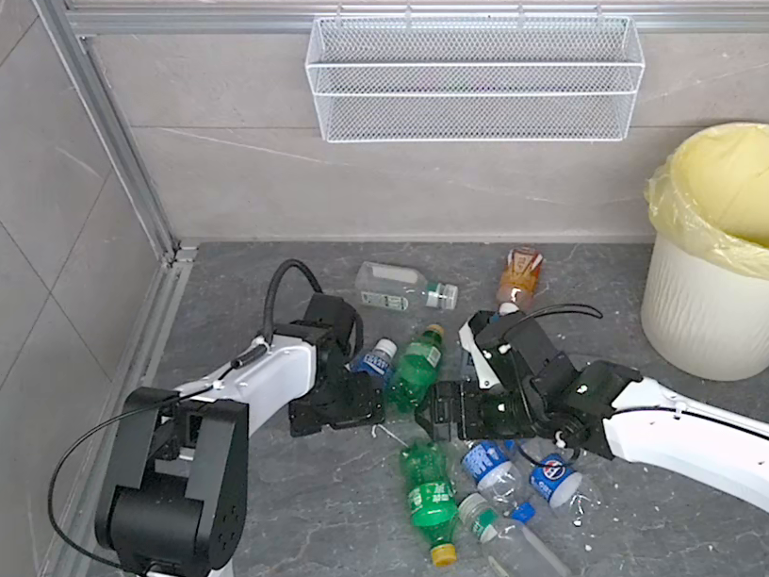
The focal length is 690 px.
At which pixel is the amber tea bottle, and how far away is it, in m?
(521, 267), 1.122 m
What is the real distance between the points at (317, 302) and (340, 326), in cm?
4.1
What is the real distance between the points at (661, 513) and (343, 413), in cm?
44.1
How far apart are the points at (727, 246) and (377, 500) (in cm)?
55.5
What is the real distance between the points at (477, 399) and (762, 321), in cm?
42.6
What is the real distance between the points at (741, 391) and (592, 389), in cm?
50.8
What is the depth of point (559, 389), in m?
0.669
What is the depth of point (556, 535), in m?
0.892
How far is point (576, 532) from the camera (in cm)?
89.5
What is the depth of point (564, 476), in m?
0.887
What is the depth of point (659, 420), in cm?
57.5
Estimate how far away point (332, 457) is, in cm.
96.8
